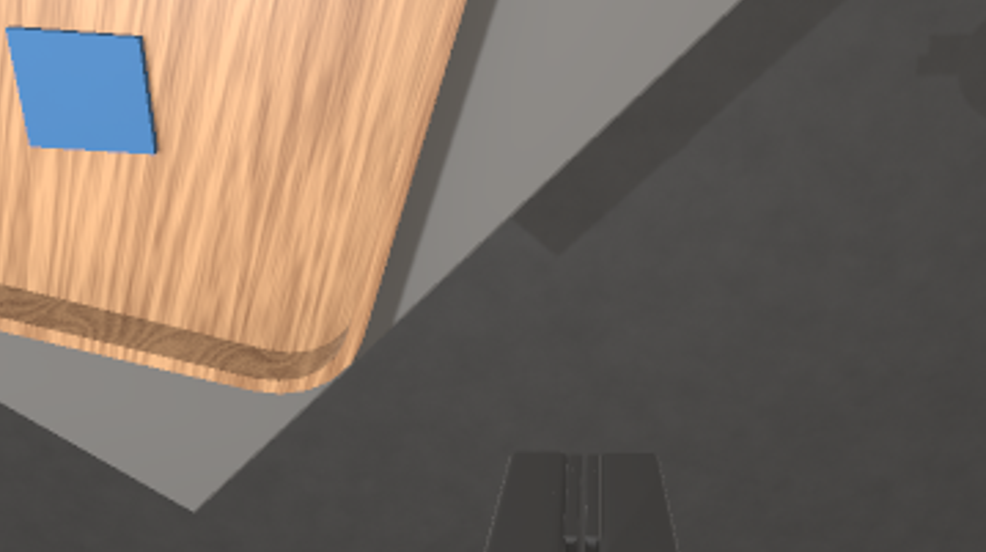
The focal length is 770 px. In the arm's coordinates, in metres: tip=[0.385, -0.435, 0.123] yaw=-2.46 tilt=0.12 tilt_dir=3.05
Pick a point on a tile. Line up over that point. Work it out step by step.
Tile: pixel (83, 89)
Going straight down, the gripper lands at: (549, 92)
Error right in the picture ≈ -0.190 m
Error up in the picture ≈ 0.011 m
Picture right, in the arm's axes = (cos(yaw), sin(yaw)) = (cos(-2.46), sin(-2.46)) = (-0.777, -0.630)
Picture up, in the arm's axes = (-sin(yaw), cos(yaw)) = (0.630, -0.777)
Move = error right · picture right + error up · picture up = -0.190 · (-0.777, -0.630) + 0.011 · (0.630, -0.777) = (0.155, 0.111) m
Target = tip + move = (0.385, -0.435) + (0.155, 0.111) = (0.540, -0.324) m
Length of the move = √(0.155² + 0.111²) = 0.191 m
Already lined up (within 0.02 m)? 0.191 ≥ 0.02, so no
